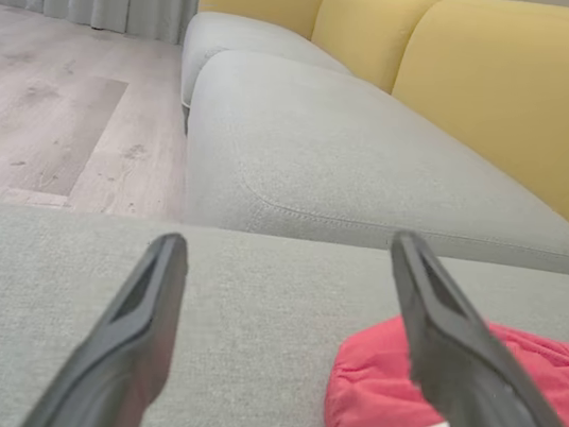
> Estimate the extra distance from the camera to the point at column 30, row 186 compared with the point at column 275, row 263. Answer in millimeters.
~804 mm
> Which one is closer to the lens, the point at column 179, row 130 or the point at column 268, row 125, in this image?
The point at column 268, row 125
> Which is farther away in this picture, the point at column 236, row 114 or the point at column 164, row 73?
The point at column 164, row 73
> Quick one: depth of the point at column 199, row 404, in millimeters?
~237 mm
